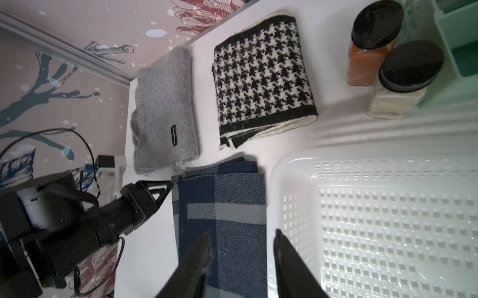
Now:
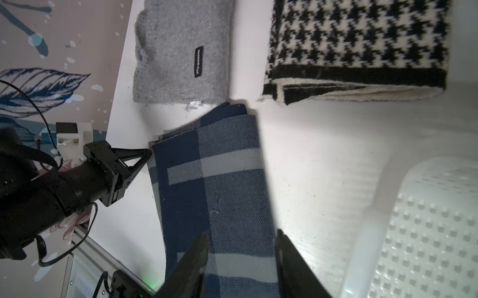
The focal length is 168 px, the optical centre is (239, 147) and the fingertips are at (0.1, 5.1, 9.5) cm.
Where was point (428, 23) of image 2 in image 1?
[292, 81]
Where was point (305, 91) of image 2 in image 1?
[242, 137]
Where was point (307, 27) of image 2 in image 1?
[231, 98]
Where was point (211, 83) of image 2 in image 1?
[184, 147]
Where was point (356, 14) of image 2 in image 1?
[255, 84]
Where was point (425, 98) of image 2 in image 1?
[314, 121]
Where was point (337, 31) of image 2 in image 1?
[248, 97]
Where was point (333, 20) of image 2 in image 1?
[244, 91]
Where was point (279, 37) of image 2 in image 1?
[218, 107]
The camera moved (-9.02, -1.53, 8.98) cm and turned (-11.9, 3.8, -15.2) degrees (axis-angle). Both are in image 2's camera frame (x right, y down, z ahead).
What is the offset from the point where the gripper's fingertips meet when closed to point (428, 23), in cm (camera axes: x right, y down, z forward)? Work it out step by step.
Match in image 1: (292, 81)
Lens distortion: small
Corrected for the turn = (292, 81) rotated by (11.9, -3.8, 15.2) degrees = (306, 56)
Shift in x = 306 - 428 = -122 px
Pixels from centre = 306 - 239 = 67 px
Depth = (focal length * move right - pixels from centre * move ahead) / shift = (168 * (-9.02) - 67 * 8.98) / (-122) = (-1515.36 - 601.66) / (-122) = -2117.02 / (-122) = 17.4 cm
Right of the camera: about 19.8 cm
Down from the camera: about -12.1 cm
From the fingertips = (right, down, depth) - fingertips = (19.8, -12.1, 17.4) - (0.1, 5.1, 9.5) = (19.7, -17.2, 7.9) cm
Between the fingers? no
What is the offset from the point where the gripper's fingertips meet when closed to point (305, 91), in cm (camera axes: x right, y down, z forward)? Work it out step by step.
Match in image 1: (242, 137)
Lens distortion: small
Corrected for the turn = (242, 137) rotated by (11.9, -3.8, 15.2) degrees = (238, 101)
Shift in x = 238 - 305 = -67 px
Pixels from centre = 238 - 239 = -1 px
Depth = (focal length * move right - pixels from centre * move ahead) / shift = (168 * (-9.02) - (-1) * 8.98) / (-67) = (-1515.36 - (-8.98)) / (-67) = -1506.38 / (-67) = 22.5 cm
Right of the camera: about 9.0 cm
Down from the camera: about -7.0 cm
From the fingertips = (right, down, depth) - fingertips = (9.0, -7.0, 22.5) - (0.1, 5.1, 9.5) = (8.9, -12.1, 13.0) cm
Between the fingers? no
